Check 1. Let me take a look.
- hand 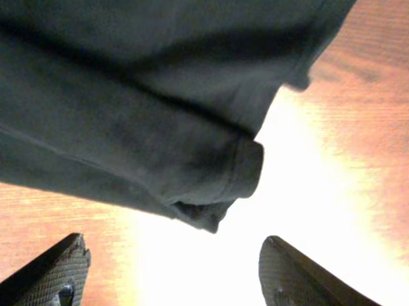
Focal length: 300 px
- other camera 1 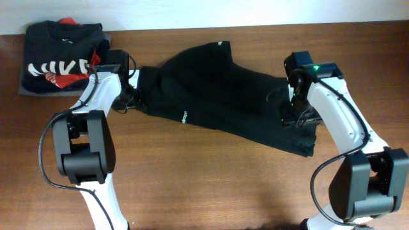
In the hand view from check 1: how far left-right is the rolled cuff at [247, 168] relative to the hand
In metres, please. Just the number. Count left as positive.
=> -0.047
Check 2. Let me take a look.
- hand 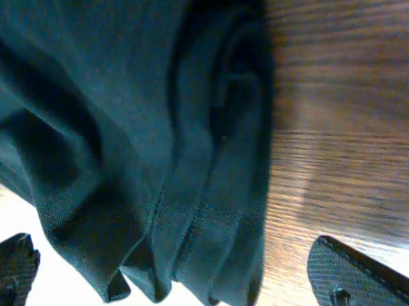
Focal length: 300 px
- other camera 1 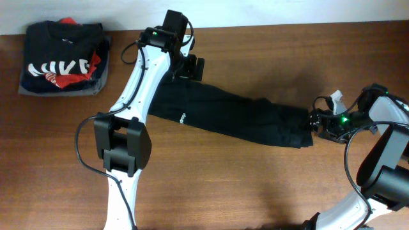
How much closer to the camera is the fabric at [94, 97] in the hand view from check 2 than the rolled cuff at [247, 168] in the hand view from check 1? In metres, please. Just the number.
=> 0.063
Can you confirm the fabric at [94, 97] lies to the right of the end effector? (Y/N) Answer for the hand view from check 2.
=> N
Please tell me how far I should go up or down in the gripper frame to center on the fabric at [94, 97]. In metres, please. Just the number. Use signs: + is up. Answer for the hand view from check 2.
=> 0.036
